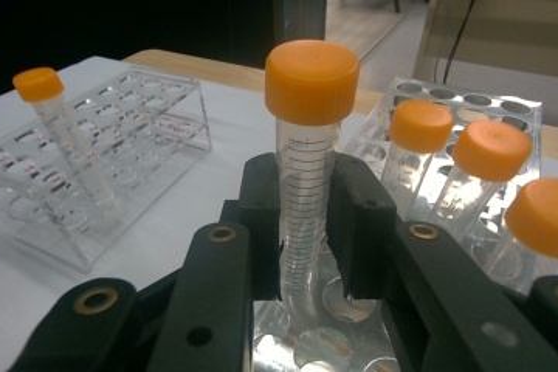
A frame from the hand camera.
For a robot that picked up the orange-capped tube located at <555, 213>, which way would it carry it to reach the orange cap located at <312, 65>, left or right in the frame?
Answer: left
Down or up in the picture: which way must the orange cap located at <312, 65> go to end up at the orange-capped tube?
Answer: down
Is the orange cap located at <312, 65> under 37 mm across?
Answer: yes
